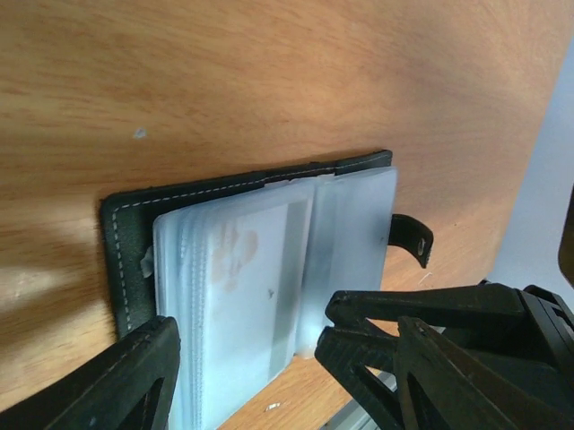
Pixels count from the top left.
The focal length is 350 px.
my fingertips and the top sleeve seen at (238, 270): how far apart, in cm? Approximately 3.4 cm
